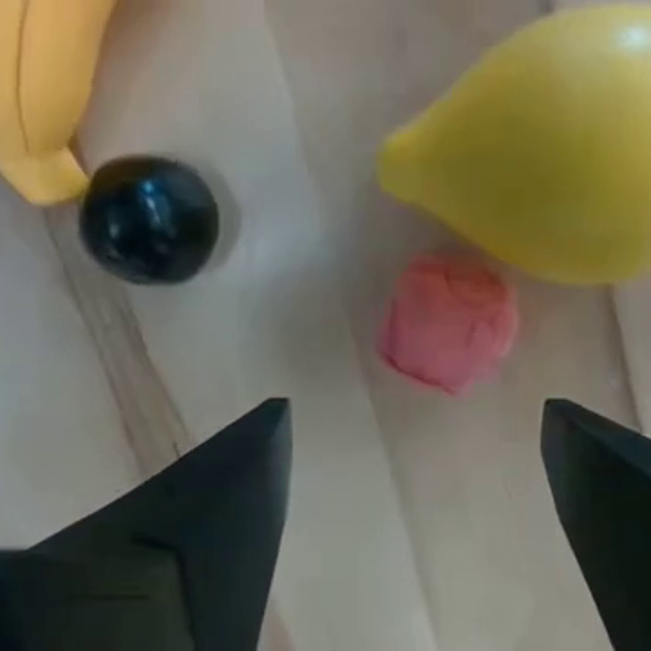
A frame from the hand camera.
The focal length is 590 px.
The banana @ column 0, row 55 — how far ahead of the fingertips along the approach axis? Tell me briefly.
About 0.7 centimetres, forward only.
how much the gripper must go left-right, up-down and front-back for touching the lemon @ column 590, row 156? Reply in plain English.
2.0 centimetres to the right, 4.9 centimetres up and 1.0 centimetres back, relative to the hand.
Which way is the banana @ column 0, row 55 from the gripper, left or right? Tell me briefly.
Left!
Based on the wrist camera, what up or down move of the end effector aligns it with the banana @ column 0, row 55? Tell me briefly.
Around 6.3 centimetres up, I think.
